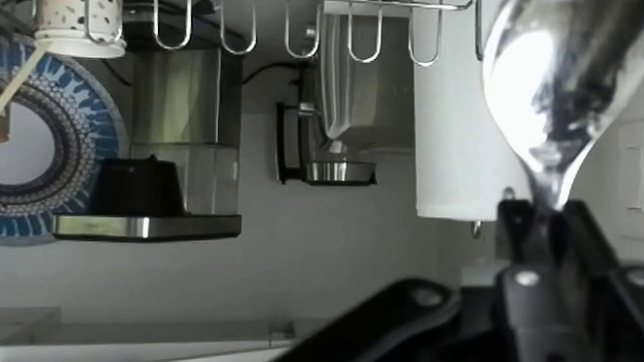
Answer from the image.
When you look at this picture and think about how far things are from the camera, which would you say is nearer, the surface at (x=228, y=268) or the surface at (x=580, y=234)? the surface at (x=580, y=234)
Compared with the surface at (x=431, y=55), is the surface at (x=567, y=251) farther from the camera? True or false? false
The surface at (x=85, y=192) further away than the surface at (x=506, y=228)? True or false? true
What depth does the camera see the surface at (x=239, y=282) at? 1471 mm
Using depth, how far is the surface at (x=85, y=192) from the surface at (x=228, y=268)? 309 mm
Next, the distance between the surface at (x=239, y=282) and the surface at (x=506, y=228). 1349 mm
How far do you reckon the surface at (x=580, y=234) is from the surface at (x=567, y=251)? 4 mm
